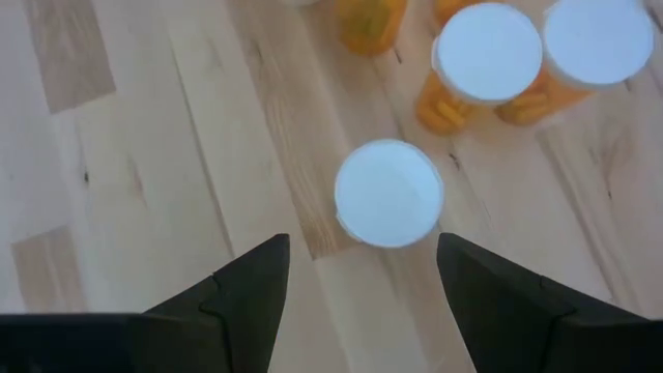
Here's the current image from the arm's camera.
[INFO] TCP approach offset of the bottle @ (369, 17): 11.0 centimeters.
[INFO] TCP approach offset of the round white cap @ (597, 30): 6.3 centimeters.
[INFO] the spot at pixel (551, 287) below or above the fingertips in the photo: Below.
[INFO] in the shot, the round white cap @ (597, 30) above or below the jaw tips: Above.
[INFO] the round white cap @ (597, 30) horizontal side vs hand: Right.
